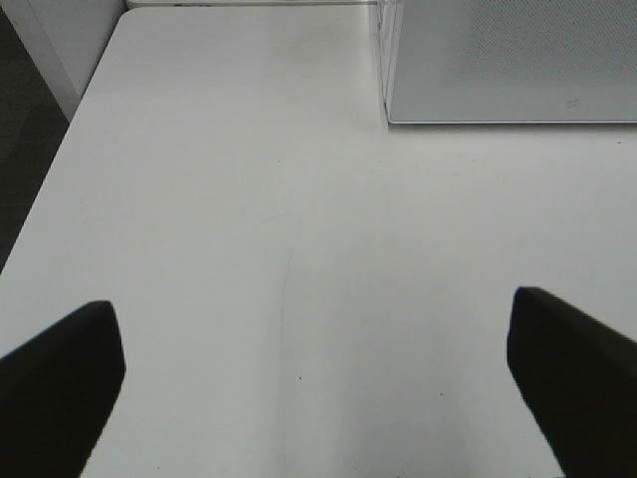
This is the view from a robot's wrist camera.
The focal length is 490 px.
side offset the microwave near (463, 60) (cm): 13.6 to the right
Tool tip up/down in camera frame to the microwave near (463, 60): up
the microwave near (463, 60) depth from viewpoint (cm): 44.0
